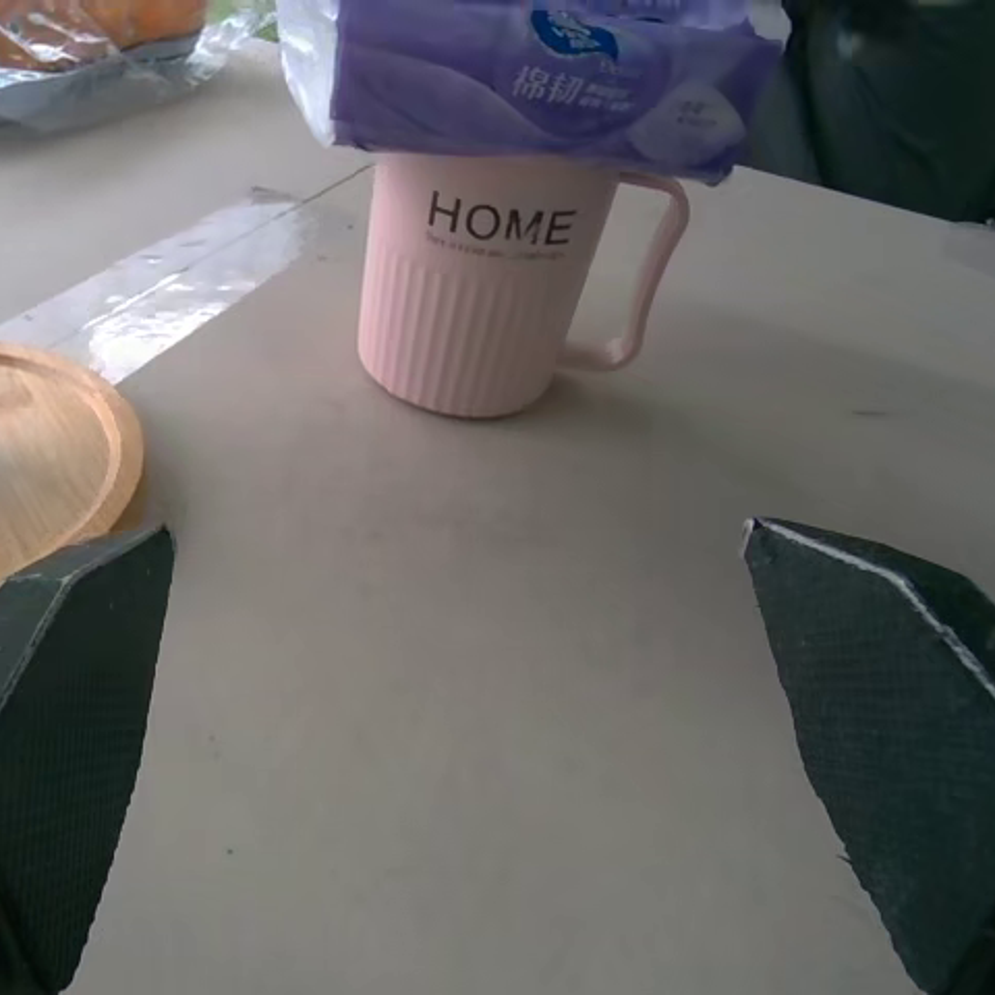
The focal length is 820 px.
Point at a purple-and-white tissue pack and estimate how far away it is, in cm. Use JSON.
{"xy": [629, 83], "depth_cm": 20.3}
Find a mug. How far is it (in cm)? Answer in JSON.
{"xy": [481, 243], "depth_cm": 24.6}
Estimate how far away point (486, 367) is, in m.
0.280
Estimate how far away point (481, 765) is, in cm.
19.1
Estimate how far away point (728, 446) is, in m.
0.300
